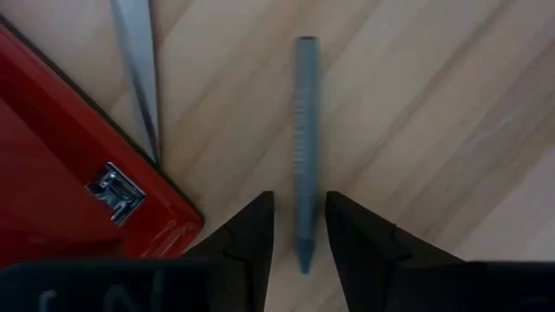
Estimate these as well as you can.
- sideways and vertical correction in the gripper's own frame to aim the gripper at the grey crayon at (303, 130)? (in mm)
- In the gripper's frame, pointing the fingers straight at the grey crayon at (303, 130) calls for a shift of 1 mm to the left and 29 mm up.
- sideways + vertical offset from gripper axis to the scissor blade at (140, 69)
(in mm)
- Move 61 mm to the left and 51 mm up.
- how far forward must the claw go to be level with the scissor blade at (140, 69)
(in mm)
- Around 11 mm to go.
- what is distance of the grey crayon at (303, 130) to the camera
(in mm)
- Looks like 105 mm.
